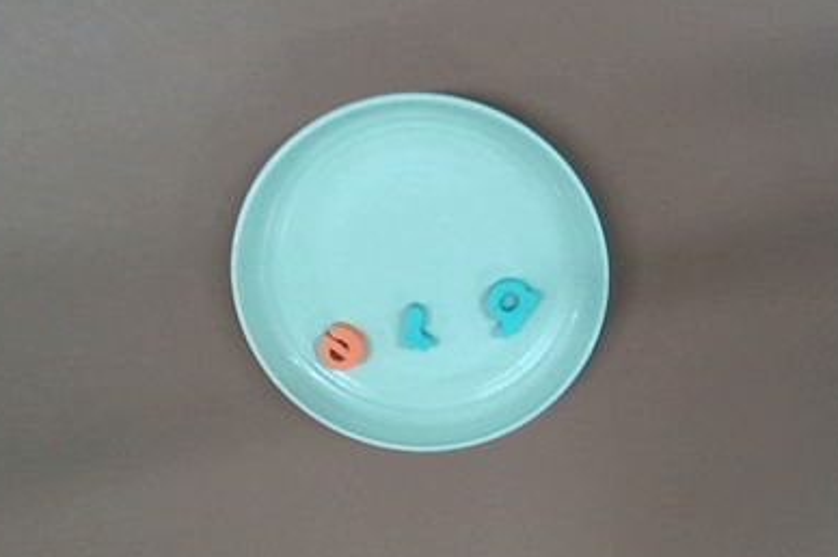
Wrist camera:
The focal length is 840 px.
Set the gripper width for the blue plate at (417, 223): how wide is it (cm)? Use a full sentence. The real width of the blue plate at (417, 223) is roughly 19.7cm.
